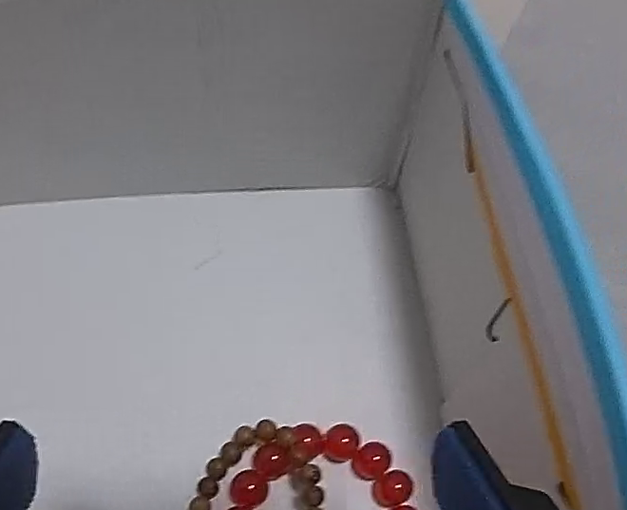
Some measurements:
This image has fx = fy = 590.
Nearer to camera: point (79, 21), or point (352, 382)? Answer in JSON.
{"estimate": "point (79, 21)"}
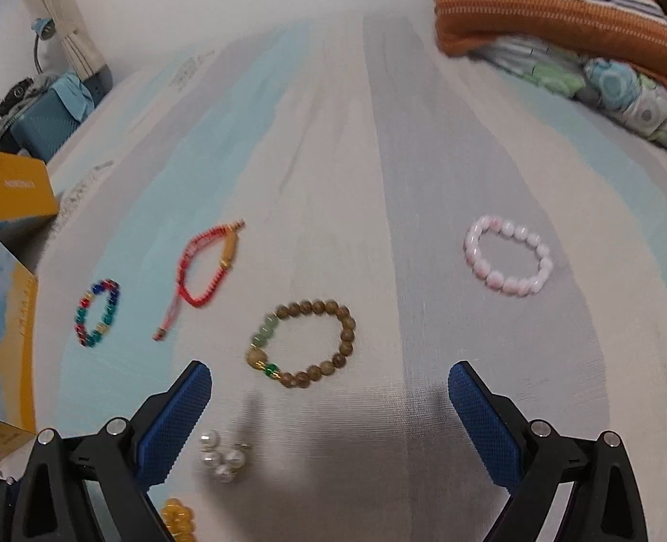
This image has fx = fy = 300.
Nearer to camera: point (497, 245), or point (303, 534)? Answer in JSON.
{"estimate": "point (303, 534)"}
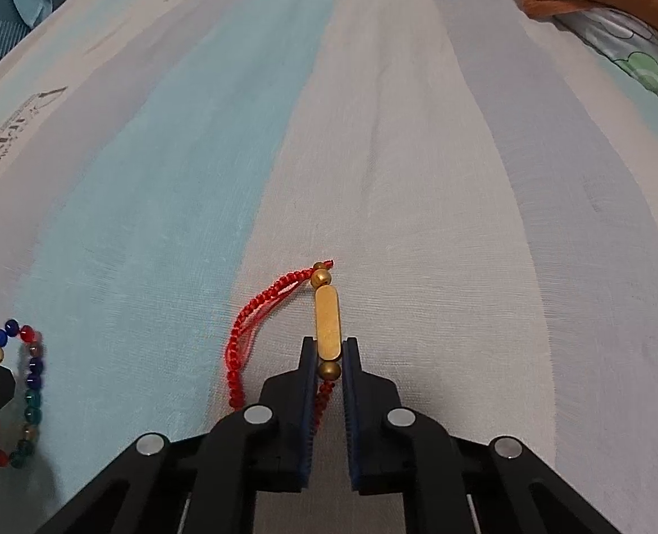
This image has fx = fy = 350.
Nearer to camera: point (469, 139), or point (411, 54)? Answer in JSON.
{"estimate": "point (469, 139)"}
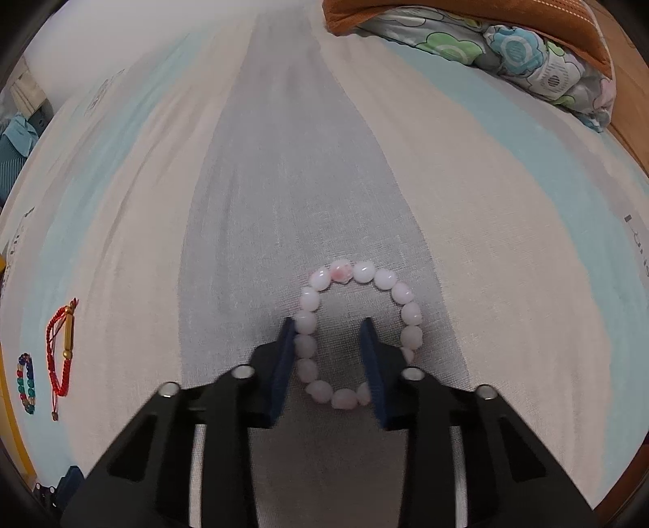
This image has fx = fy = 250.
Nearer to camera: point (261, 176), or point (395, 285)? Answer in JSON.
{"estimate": "point (395, 285)"}
